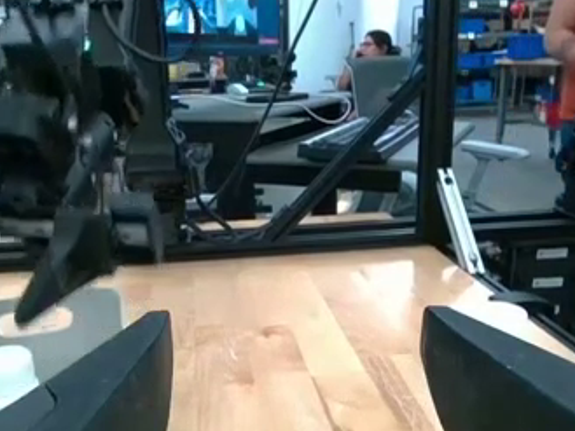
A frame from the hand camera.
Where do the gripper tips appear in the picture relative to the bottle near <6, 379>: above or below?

above

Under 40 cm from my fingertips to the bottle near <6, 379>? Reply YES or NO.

YES

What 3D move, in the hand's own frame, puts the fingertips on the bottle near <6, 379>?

15.5 cm left, 14.9 cm down, 19.4 cm forward

